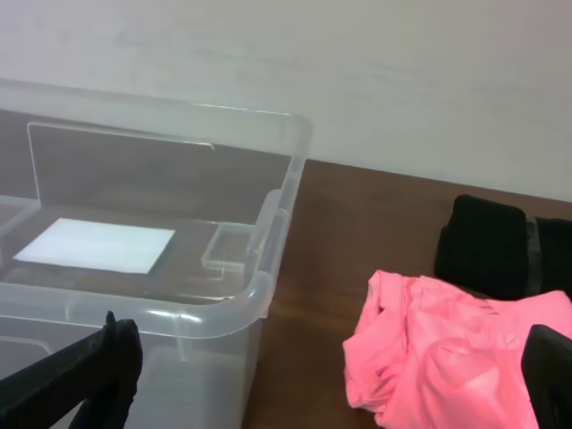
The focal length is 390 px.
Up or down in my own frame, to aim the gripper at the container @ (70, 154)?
Down
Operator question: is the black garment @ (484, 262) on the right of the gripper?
Yes
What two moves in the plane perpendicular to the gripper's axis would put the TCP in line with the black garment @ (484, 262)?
5.8 inches right / 5.1 inches down
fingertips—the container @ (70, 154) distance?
16.1 inches
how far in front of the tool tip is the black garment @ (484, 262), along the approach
10.0 inches
